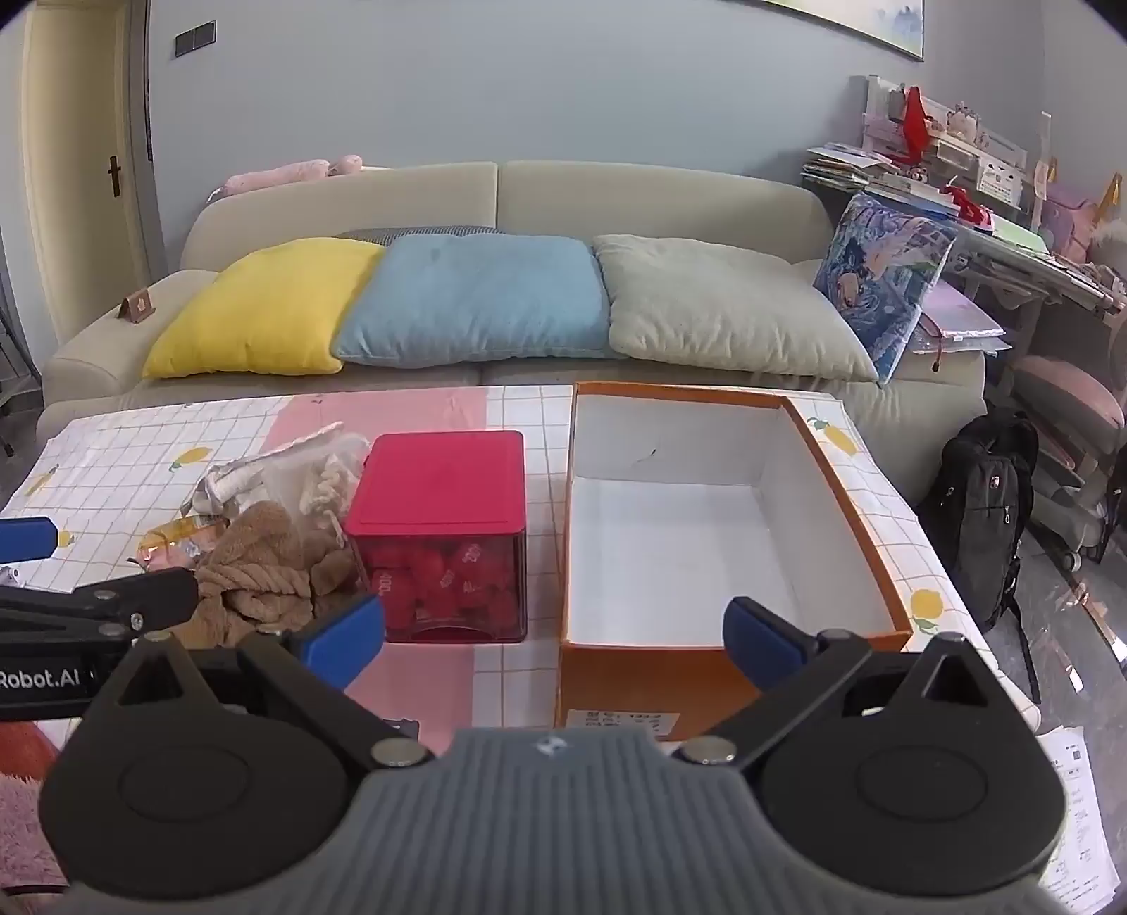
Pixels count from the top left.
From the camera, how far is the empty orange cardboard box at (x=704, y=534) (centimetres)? 49.2 cm
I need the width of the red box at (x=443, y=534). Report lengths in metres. 0.114 m
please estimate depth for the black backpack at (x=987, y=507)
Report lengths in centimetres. 72.4 cm
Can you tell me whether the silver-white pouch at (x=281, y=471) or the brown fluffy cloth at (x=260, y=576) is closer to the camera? the brown fluffy cloth
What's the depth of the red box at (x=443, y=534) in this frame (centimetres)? 32.2 cm
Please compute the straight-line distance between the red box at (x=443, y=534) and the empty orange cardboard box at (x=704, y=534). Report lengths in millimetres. 272 mm
